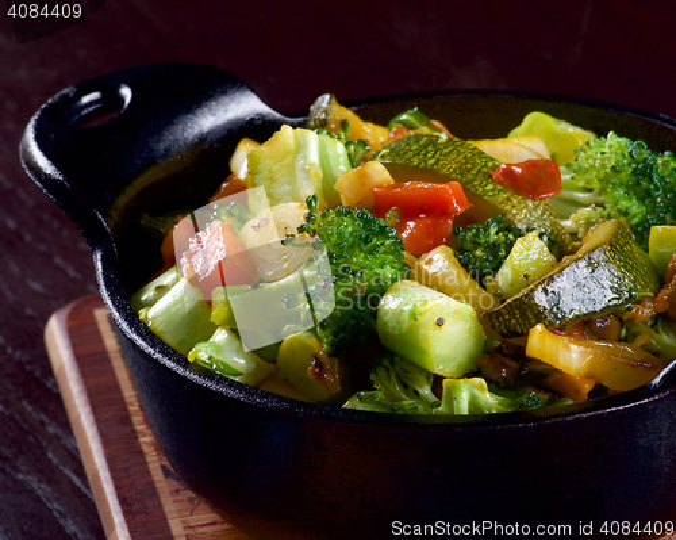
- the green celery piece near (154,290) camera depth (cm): 31.8
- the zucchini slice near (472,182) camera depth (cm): 30.9
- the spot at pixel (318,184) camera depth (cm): 32.1
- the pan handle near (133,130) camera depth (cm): 35.4
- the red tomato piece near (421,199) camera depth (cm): 30.6
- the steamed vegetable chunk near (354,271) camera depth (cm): 28.6
